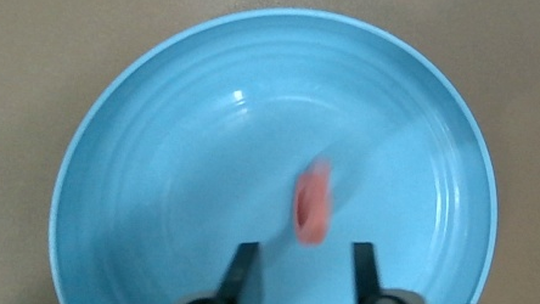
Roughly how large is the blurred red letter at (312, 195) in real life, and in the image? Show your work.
Physical span ≈ 4.1 cm
Opposite edges: (312, 162), (312, 245)
Span in the image = 245 − 162 = 83 px
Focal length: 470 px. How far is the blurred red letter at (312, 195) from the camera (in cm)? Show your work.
Depth = focal length × physical span / span in the image = 470 × 4.1 / 83 = 23.2 cm
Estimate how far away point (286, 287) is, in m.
0.230
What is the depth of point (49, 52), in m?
0.210
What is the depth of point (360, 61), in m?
0.220
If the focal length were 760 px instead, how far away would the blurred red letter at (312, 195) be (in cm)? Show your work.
Depth = focal length × physical span / span in the image = 760 × 4.1 / 83 = 37.5 cm
